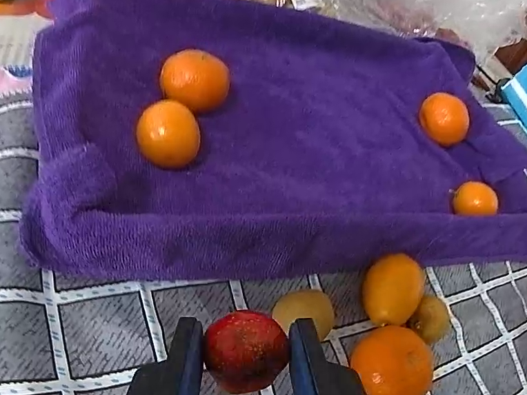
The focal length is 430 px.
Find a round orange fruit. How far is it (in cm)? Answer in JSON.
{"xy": [395, 365], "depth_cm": 16.6}
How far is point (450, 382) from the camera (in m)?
0.20
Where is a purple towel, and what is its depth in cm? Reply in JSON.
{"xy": [314, 171], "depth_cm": 25.0}
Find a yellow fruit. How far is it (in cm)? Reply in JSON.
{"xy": [395, 278], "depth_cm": 19.6}
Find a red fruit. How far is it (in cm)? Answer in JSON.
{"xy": [245, 342], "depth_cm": 11.1}
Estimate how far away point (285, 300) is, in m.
0.18
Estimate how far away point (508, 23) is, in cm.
43.8
